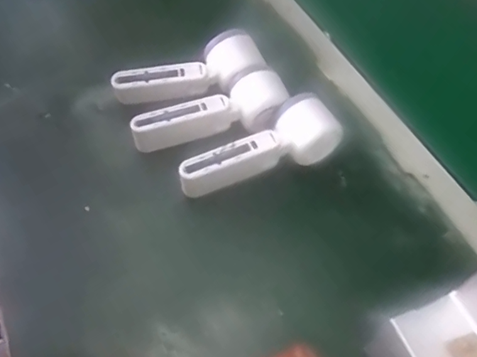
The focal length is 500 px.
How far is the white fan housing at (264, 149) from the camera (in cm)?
49.2
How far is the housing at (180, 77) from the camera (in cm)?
53.9
